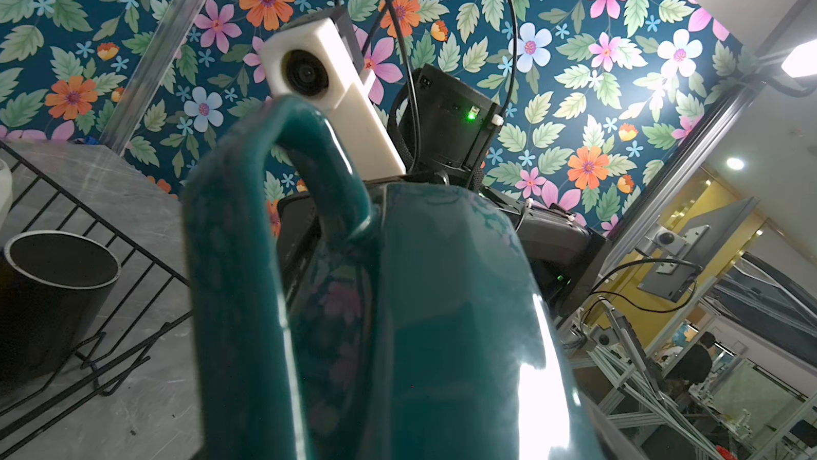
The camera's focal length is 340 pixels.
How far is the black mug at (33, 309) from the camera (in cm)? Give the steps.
True span ~ 12.4 cm
Edges: (33, 231), (33, 377)
Apparent span = 377 - 231 = 146 px
Depth = focal length * true span / apparent span = 340 * 12.4 / 146 = 28.9 cm
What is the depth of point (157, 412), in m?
0.382
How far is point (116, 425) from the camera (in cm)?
34.8
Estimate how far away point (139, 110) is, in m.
0.743
